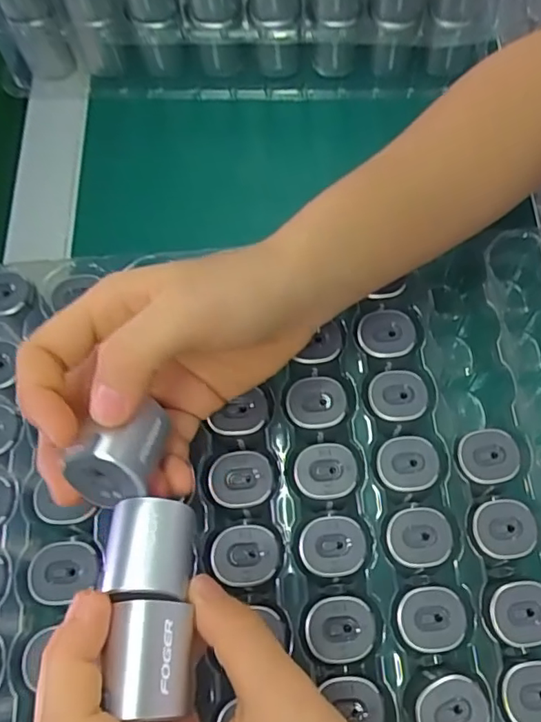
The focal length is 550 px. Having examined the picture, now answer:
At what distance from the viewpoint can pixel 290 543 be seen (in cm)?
23.8

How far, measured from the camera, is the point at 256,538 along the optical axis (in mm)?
240

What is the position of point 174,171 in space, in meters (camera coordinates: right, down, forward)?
(-0.075, -0.149, 0.496)

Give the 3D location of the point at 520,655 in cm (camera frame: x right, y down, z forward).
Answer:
(10.6, 12.5, 20.6)

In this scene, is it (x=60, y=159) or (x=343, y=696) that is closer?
(x=343, y=696)

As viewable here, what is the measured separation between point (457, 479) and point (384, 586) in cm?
6.1

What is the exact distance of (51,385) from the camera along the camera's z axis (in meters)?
0.210

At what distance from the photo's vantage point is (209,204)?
0.532m

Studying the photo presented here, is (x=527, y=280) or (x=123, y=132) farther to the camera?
(x=123, y=132)

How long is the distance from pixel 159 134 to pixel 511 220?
0.908 ft

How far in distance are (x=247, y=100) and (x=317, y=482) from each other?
0.299m

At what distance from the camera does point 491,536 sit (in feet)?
0.760

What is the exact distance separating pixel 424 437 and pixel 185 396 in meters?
0.114

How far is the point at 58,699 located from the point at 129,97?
39.8cm

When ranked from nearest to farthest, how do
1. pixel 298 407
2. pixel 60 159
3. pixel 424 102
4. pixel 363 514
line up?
pixel 363 514, pixel 298 407, pixel 424 102, pixel 60 159

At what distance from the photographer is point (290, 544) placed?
238 mm

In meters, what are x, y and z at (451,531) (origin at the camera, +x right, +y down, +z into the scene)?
(0.083, 0.078, 0.234)

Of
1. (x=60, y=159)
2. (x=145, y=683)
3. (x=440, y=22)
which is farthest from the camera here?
(x=60, y=159)

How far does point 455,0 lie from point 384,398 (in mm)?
275

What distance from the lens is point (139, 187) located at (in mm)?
509

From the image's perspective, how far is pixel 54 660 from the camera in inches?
6.02

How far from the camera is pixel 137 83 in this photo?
0.430 meters

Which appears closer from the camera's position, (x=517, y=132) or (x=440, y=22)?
(x=517, y=132)
